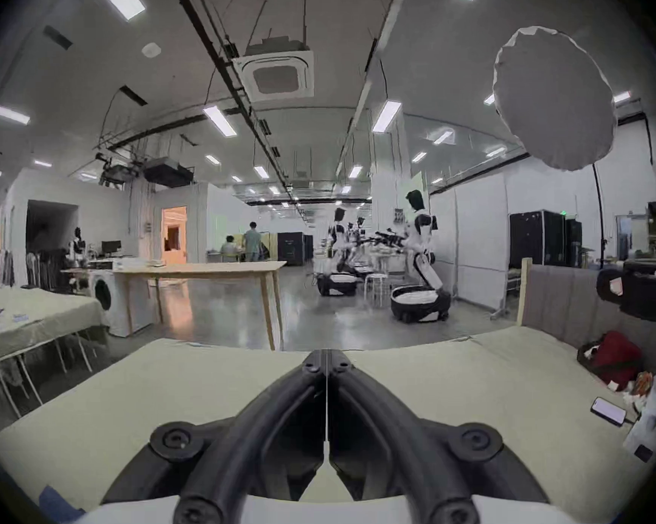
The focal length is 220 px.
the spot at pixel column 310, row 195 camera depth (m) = 8.50
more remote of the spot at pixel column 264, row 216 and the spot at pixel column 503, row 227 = spot at pixel column 264, row 216
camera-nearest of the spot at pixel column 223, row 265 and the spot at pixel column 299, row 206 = spot at pixel column 223, row 265
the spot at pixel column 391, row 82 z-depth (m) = 4.10
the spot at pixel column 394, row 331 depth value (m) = 2.15
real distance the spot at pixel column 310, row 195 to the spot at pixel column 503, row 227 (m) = 7.44
